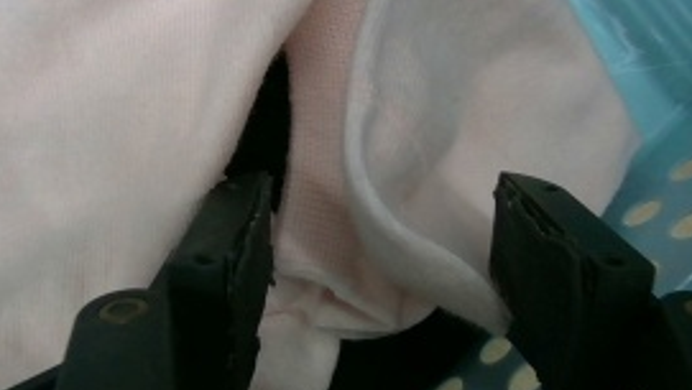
Is the spot at (672, 314) less than 4 inches out from the lens? Answer yes or no.

Yes

Work out how far the spot at (586, 184) is from the camera's viewpoint. [inches]

4

Which is nearer to us in this shot, the spot at (317, 365) or the spot at (187, 274)?

spot at (187, 274)

Give the depth of the spot at (29, 14) relative to the camera. [inches]

4

For this image, determine the depth of the spot at (680, 174). [inches]

5

From where this photo was taken, how far away is the spot at (639, 248), in inches?

5

The spot at (317, 365) is how far from the spot at (680, 174), in inches?

4

